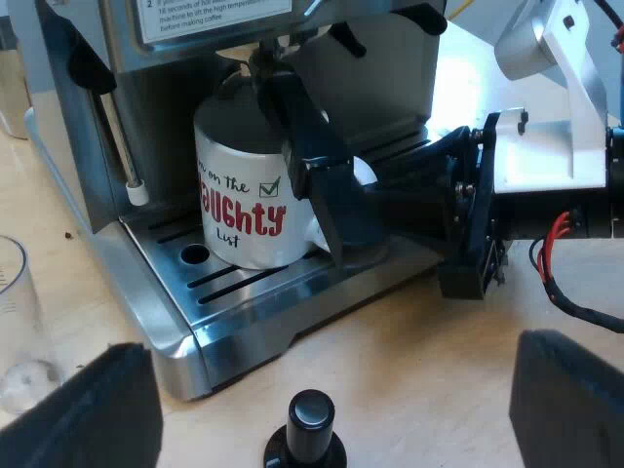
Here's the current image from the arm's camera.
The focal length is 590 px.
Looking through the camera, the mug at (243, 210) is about 35.5 centimeters away.
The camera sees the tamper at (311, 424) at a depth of 30.5 centimeters.
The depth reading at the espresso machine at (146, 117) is 37.1 centimeters.
